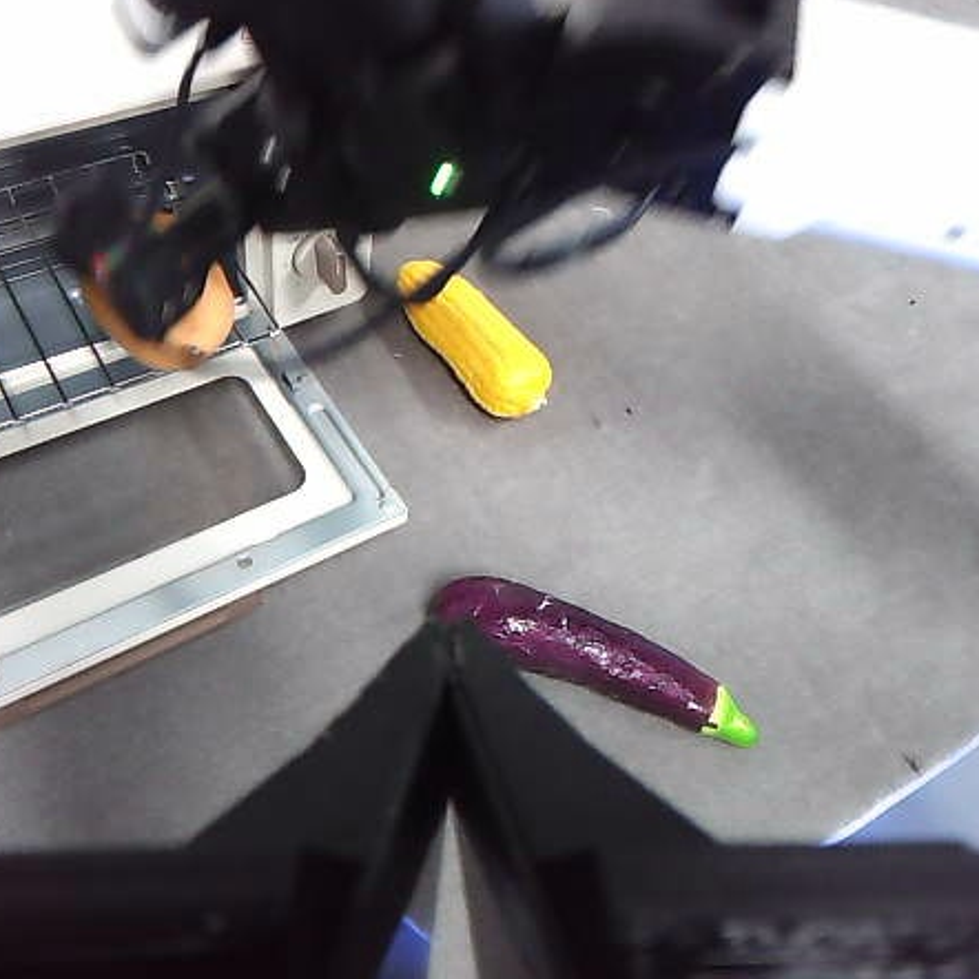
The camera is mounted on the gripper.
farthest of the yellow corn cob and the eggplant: the yellow corn cob
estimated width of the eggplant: 1.3 inches
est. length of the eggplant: 6.5 inches
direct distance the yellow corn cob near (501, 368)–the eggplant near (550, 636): 6.5 inches
